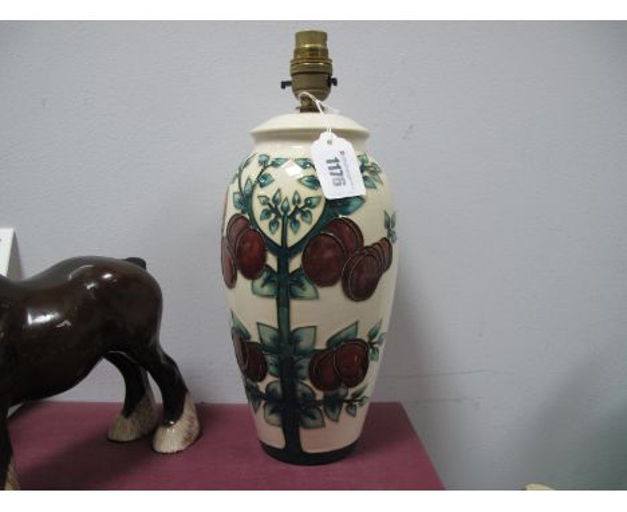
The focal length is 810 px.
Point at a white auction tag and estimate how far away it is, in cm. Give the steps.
Pixel: (336, 166)
Edge pixels: (322, 133), (350, 196)
Apparent span = √((350 - 322)² + (196 - 133)²) = 69 px
Actual span ≈ 5.0 cm
Depth = focal length · actual span / apparent span = 810 · 5.0 / 69 = 58.7 cm
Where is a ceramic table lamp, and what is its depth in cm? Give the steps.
Pixel: (310, 272)
Edge pixels: (306, 31), (310, 461)
Apparent span = √((310 - 306)² + (461 - 31)²) = 430 px
Actual span ≈ 32.3 cm
Depth = focal length · actual span / apparent span = 810 · 32.3 / 430 = 60.8 cm
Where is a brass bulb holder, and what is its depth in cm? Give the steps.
Pixel: (311, 69)
Edge pixels: (310, 111), (312, 31)
Apparent span = √((312 - 310)² + (111 - 31)²) = 80 px
Actual span ≈ 6.2 cm
Depth = focal length · actual span / apparent span = 810 · 6.2 / 80 = 62.8 cm
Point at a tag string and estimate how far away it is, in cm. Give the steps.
Pixel: (322, 111)
Edge pixels: (306, 91), (332, 138)
Apparent span = √((332 - 306)² + (138 - 91)²) = 54 px
Actual span ≈ 4.4 cm
Depth = focal length · actual span / apparent span = 810 · 4.4 / 54 = 66.0 cm
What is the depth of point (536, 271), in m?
0.779
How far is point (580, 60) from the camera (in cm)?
74.0
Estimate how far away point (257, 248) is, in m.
0.597
